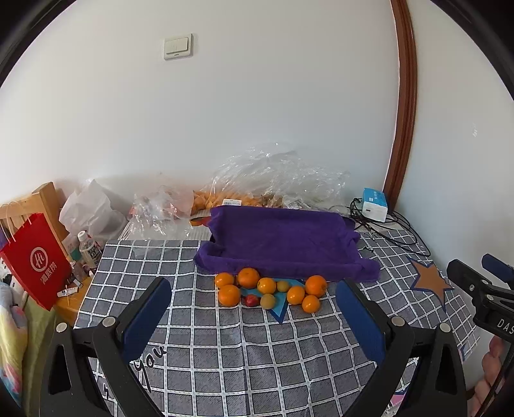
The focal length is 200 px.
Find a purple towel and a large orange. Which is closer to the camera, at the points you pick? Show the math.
Purple towel: at (281, 242), depth: about 46.0 cm
Large orange: at (316, 284), depth: about 32.6 cm
Compare the depths: 32.6 < 46.0
Closer: large orange
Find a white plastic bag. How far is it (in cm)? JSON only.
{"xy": [86, 210], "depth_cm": 45.5}
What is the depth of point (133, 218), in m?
0.437
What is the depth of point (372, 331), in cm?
6.3
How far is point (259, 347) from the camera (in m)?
0.254
